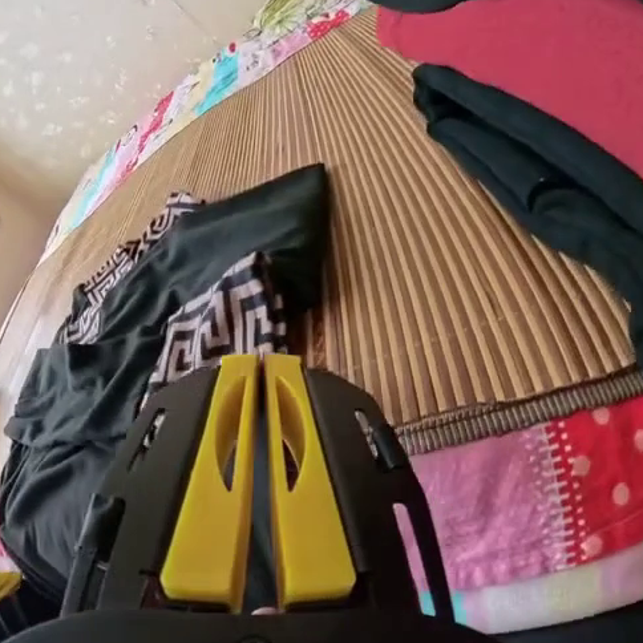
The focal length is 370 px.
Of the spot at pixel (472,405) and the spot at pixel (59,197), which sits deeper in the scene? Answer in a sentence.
I think the spot at pixel (59,197).
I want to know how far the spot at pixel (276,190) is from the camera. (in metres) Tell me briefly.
Roughly 0.38 m.
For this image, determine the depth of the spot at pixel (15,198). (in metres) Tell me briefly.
Looks like 1.85 m.
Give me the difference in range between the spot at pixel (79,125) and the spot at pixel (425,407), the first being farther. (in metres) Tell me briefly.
Around 1.48 m deeper.
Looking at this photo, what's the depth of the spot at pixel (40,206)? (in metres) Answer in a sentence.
I'd estimate 2.00 m.
